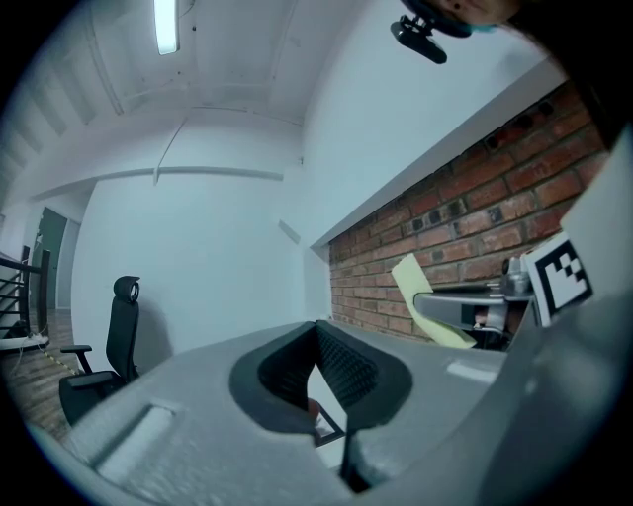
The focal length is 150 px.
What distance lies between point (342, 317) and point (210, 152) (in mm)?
1800

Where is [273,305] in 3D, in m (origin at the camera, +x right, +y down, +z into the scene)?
(-0.304, 0.403, 1.027)

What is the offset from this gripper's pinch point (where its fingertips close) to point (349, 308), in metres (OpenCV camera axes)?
(0.191, 0.286, 0.712)

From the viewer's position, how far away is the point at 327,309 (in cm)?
102.8

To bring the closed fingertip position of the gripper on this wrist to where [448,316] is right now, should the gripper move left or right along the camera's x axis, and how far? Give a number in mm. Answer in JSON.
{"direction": "right", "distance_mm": 126}

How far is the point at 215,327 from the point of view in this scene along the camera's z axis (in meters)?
0.854

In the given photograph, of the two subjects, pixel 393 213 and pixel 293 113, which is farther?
pixel 293 113

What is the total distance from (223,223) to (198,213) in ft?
0.771

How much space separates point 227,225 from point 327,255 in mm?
821

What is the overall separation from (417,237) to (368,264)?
287mm

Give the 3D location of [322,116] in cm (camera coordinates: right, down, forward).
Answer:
(6.1, -108.5, 95.9)

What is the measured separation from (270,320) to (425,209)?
43.16 inches

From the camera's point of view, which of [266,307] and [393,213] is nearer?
[393,213]

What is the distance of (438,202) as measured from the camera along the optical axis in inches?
14.90

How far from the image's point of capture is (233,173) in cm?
118.6

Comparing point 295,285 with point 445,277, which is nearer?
point 445,277

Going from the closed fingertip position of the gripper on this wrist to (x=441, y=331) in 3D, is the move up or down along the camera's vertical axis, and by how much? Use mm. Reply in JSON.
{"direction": "down", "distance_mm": 38}

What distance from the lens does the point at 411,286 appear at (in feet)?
0.575

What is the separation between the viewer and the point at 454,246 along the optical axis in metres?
0.334

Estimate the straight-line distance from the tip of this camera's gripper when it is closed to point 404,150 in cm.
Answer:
46.8

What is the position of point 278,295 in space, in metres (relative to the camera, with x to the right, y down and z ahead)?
(-0.274, 0.330, 1.064)

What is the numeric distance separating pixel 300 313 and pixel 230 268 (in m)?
0.612

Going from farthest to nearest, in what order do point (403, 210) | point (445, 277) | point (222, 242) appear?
point (222, 242) > point (403, 210) > point (445, 277)

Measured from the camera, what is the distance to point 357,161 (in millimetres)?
548

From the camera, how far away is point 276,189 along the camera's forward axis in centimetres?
130.5

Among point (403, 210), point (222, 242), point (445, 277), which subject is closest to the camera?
point (445, 277)

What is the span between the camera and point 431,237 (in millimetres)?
404
